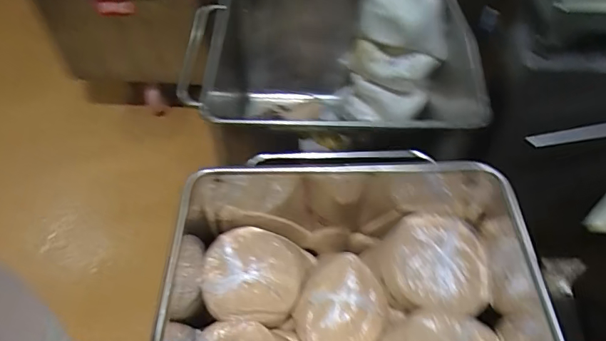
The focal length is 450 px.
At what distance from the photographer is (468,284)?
98.6cm

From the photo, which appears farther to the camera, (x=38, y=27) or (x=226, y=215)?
(x=38, y=27)

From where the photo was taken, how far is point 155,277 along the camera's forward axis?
65.32 inches

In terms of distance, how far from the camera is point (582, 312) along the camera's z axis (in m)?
1.322

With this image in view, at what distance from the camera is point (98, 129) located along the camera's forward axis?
194.7cm

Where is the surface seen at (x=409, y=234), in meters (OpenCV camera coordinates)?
(0.248, 0.148, 1.045)

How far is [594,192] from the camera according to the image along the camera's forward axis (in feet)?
4.694

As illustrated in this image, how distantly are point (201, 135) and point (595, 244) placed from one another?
1.395 meters

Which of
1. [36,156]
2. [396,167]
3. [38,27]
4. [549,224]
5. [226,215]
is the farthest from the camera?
[36,156]

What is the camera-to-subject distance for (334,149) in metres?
1.060

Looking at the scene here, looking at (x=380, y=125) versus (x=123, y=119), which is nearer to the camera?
(x=380, y=125)

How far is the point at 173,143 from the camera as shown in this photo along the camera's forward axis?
1834 mm

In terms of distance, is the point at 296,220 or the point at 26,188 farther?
the point at 26,188

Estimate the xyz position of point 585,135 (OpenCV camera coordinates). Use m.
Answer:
(0.630, -0.077, 1.002)

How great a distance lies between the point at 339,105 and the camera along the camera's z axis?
64.21 inches

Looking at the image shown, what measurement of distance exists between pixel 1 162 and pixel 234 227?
1.608m

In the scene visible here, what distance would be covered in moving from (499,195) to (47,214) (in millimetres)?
1988

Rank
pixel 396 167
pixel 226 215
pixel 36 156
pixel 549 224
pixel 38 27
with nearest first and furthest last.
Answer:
1. pixel 396 167
2. pixel 226 215
3. pixel 549 224
4. pixel 38 27
5. pixel 36 156

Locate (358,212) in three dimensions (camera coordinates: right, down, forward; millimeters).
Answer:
(149, 113, 1216)

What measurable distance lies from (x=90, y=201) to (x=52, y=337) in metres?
1.796

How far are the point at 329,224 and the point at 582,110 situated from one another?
2.141ft

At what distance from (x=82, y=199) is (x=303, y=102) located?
44.86 inches

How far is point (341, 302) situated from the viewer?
3.401 feet
